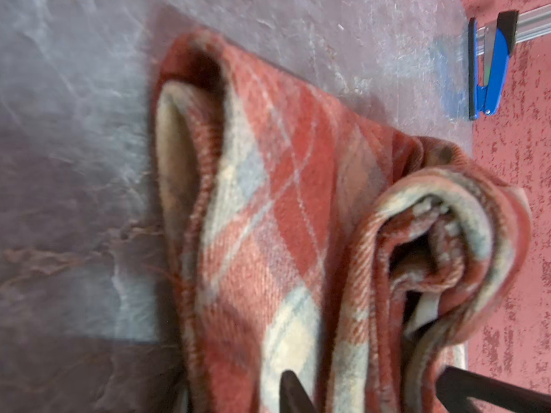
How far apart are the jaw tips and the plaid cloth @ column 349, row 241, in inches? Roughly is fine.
4 inches.
